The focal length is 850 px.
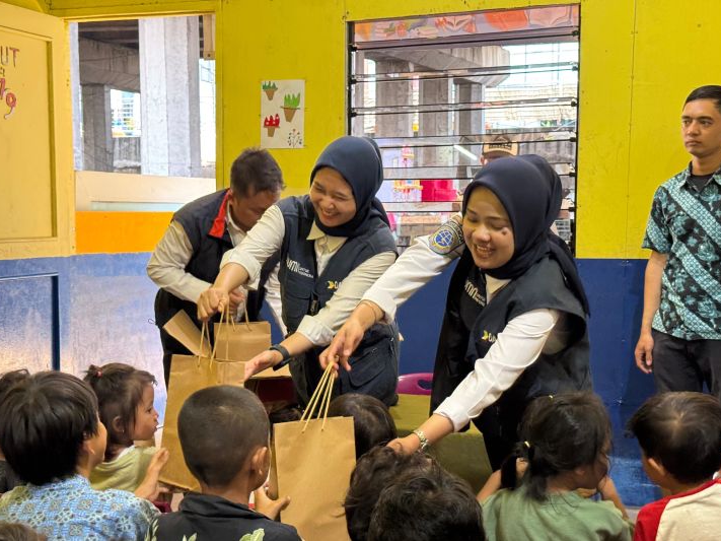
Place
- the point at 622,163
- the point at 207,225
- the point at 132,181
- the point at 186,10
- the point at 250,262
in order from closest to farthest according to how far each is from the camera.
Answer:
the point at 250,262, the point at 207,225, the point at 622,163, the point at 186,10, the point at 132,181

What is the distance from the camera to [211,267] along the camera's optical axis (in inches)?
128

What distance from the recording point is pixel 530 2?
412cm

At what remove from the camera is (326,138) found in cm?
454

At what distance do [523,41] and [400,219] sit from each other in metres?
1.17

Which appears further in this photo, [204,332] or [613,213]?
[613,213]

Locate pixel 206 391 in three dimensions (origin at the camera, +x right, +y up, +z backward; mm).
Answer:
(-322, -252, -1776)

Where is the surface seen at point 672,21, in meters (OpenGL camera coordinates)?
(1.45, 1.15, -3.94)

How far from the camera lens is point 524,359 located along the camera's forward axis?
82.9 inches

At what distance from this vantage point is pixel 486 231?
2148 millimetres

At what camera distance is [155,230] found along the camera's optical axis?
22.9 ft

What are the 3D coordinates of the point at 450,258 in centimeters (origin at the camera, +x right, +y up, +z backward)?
(26, 4, -244)

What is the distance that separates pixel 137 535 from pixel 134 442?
902mm

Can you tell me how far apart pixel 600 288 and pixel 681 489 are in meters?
2.19

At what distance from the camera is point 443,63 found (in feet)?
21.2

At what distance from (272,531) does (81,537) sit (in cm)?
45

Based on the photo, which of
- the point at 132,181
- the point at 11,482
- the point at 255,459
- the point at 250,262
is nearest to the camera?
the point at 255,459

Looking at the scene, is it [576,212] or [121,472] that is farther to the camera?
[576,212]

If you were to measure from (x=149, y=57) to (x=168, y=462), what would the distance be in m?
9.31

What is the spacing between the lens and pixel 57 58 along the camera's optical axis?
15.7ft

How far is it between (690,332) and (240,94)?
266 centimetres

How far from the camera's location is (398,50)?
452 cm

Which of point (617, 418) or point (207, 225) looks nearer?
point (207, 225)
